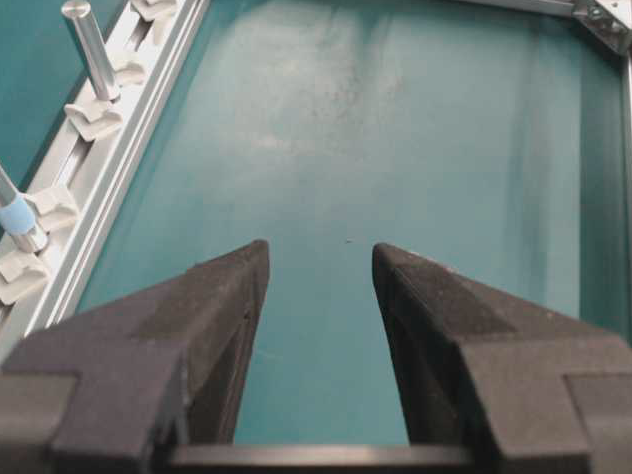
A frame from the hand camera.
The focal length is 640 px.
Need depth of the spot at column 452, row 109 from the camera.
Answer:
I'd estimate 33.7cm.
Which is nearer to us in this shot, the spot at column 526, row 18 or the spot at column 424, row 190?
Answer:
The spot at column 424, row 190 is nearer.
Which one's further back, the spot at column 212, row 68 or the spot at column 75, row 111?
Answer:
The spot at column 212, row 68 is the farther one.
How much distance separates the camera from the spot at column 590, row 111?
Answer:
The depth is 33.9cm.
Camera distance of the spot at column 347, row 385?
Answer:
Close to 26.4cm.
